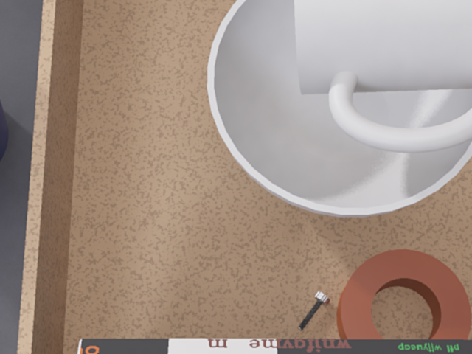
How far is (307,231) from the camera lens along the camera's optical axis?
0.462 metres

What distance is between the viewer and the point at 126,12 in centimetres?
49.9

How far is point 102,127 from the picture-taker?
0.479 metres

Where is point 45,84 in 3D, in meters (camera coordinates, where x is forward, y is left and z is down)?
(0.408, 0.082, -0.040)

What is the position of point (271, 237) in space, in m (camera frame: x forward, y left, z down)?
(0.461, -0.017, 0.030)

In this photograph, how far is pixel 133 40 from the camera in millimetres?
494

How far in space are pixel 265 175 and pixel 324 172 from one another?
3.7 centimetres

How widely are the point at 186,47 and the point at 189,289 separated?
127 mm

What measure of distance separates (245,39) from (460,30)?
0.120 metres

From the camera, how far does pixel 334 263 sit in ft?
1.501

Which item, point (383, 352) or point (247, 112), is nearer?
point (383, 352)

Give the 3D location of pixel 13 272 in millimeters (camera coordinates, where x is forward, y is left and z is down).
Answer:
(458, 107, 46)

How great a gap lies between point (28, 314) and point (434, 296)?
183mm

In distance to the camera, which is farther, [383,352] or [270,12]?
[270,12]

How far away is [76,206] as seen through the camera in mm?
465

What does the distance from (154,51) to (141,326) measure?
0.468 ft

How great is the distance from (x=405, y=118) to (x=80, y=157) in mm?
164

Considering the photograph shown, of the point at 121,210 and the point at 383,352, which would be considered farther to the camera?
the point at 121,210

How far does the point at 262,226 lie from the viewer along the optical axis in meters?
0.463

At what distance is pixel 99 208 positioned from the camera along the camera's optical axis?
0.465 m

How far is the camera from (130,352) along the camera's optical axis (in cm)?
36.0
